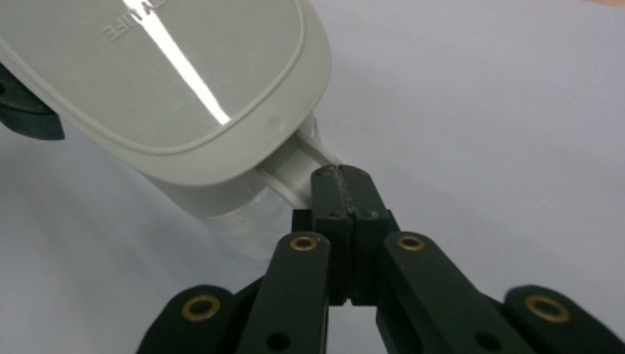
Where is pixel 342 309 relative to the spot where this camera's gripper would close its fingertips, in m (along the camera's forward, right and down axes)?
(0.050, 0.007, 0.061)

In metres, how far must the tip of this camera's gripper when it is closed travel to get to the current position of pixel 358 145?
0.108

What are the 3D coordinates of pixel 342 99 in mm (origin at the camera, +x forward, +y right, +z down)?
(238, 23, -57)

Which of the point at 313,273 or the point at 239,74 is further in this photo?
the point at 239,74

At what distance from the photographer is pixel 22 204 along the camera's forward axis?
0.246 meters

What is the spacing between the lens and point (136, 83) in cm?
9.7

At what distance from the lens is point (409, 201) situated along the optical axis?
7.34 inches

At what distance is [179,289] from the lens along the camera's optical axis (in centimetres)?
18.5

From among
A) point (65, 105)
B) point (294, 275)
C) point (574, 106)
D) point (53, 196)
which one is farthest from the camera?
point (53, 196)

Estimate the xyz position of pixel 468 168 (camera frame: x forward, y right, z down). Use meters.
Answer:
(0.190, 0.093, -0.005)

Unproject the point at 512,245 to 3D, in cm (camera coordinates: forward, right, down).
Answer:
(16.3, 10.3, 3.5)

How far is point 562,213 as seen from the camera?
166 mm

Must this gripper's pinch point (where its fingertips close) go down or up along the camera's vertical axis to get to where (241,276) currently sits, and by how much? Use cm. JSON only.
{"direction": "down", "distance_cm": 5.0}

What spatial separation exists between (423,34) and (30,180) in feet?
1.119

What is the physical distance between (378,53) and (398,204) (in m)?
0.134

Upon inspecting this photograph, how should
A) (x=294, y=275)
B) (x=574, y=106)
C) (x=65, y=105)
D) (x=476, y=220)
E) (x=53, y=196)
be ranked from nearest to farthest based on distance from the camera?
(x=294, y=275)
(x=65, y=105)
(x=476, y=220)
(x=574, y=106)
(x=53, y=196)

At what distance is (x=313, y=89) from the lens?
0.291 ft

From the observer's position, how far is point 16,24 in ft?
0.296

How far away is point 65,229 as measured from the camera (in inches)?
8.87

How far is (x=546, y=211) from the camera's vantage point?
16.8 centimetres

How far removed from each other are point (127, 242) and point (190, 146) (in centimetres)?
14.9

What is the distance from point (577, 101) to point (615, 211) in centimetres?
7.6

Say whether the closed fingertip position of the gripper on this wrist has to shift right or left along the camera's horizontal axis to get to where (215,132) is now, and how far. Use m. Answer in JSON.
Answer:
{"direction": "left", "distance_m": 0.039}

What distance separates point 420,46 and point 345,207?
0.215 m

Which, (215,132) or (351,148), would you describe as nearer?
(215,132)

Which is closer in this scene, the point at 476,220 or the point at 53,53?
the point at 53,53

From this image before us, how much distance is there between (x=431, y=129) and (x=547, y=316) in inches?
6.70
